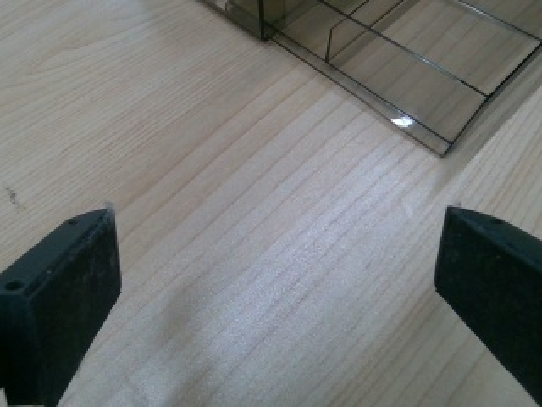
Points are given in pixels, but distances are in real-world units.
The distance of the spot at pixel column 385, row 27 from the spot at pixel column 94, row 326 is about 18 centimeters.
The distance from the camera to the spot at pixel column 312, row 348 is 12 centimeters.
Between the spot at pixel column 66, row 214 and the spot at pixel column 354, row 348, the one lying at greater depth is the spot at pixel column 66, row 214.
